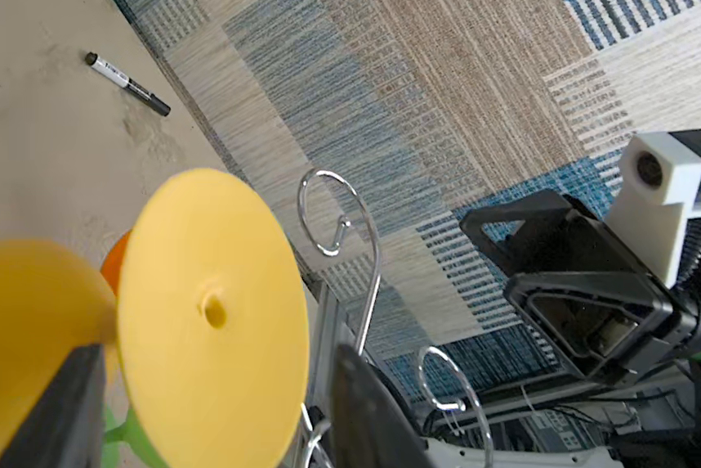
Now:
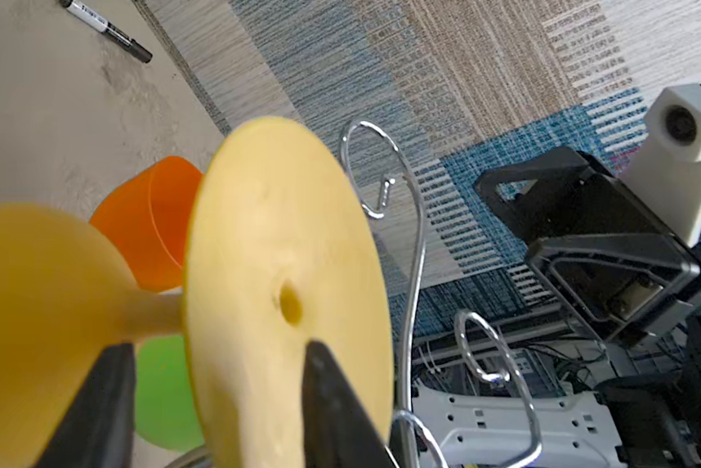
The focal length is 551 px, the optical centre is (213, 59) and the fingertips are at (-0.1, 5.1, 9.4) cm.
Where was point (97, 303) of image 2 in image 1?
[84, 325]
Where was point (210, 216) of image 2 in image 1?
[142, 244]
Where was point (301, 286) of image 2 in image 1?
[225, 299]
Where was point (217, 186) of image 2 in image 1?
[150, 220]
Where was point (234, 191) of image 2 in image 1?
[164, 223]
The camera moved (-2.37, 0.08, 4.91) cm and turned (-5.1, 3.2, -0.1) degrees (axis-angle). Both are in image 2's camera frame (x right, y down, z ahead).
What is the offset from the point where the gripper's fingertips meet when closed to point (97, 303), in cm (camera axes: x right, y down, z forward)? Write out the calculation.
Match in image 1: (84, 325)
Lens distortion: small
Corrected for the turn = (84, 325) rotated by (5.1, -3.2, 0.1) degrees = (56, 270)
Parallax in x = 56 - 97 = -41 px
Pixels from centre = 56 - 213 = -157 px
Depth = (focal length · move right - pixels from centre · move ahead) / parallax = (551 · (-2.37) - (-157) · 4.91) / (-41) = (-1305.87 - (-770.87)) / (-41) = -535 / (-41) = 13.0 cm
Right of the camera ≈ -2.8 cm
Down from the camera ≈ 5.4 cm
From the fingertips = (right, down, depth) - fingertips = (-2.8, 5.4, 13.0) - (-0.1, 5.1, 9.4) = (-2.7, 0.3, 3.6) cm
Between the fingers? no
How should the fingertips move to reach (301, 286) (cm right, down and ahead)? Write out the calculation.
Match in image 1: (225, 299)
Lens distortion: small
Corrected for the turn = (225, 299) rotated by (5.1, -3.2, 0.1) degrees = (194, 243)
Parallax in x = 194 - 301 = -107 px
Pixels from centre = 194 - 213 = -19 px
Depth = (focal length · move right - pixels from centre · move ahead) / parallax = (551 · (-2.37) - (-19) · 4.91) / (-107) = (-1305.87 - (-93.29)) / (-107) = -1212.58 / (-107) = 11.3 cm
Right of the camera ≈ 1.8 cm
Down from the camera ≈ 4.4 cm
From the fingertips = (right, down, depth) - fingertips = (1.8, 4.4, 11.3) - (-0.1, 5.1, 9.4) = (1.9, -0.7, 1.9) cm
Between the fingers? no
